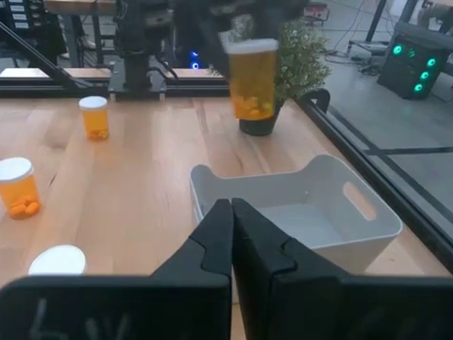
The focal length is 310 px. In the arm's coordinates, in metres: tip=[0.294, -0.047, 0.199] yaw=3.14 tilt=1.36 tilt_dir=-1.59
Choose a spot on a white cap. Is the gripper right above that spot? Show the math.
White cap: pixel (60, 261)
Where the gripper would land: below the picture
Offset right in the picture ~ -0.117 m
Offset up in the picture ~ 0.095 m
Picture right, in the arm's axes = (cos(yaw), sin(yaw)) = (cos(3.14), sin(3.14)) = (-1.000, 0.002)
Picture up, in the arm's axes = (-sin(yaw), cos(yaw)) = (-0.002, -1.000)
Move = offset right * picture right + offset up * picture up = -0.117 * (-1.000, 0.002) + 0.095 * (-0.002, -1.000) = (0.117, -0.095) m
Target = tip + move = (0.294, -0.047) + (0.117, -0.095) = (0.411, -0.142) m
Length of the move = sqrt(0.117**2 + (-0.095)**2) = 0.151 m
Lined up (within 0.02 m)? 0.151 >= 0.02, so no
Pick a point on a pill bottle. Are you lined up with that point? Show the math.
Pill bottle: pixel (12, 170)
Where the gripper would land: below the picture
Offset right in the picture ~ -0.217 m
Offset up in the picture ~ 0.218 m
Picture right, in the arm's axes = (cos(yaw), sin(yaw)) = (cos(3.14), sin(3.14)) = (-1.000, 0.002)
Picture up, in the arm's axes = (-sin(yaw), cos(yaw)) = (-0.002, -1.000)
Move = offset right * picture right + offset up * picture up = -0.217 * (-1.000, 0.002) + 0.218 * (-0.002, -1.000) = (0.217, -0.218) m
Target = tip + move = (0.294, -0.047) + (0.217, -0.218) = (0.511, -0.265) m
Length of the move = sqrt(0.217**2 + (-0.218)**2) = 0.308 m
Lined up (within 0.02 m)? 0.308 >= 0.02, so no
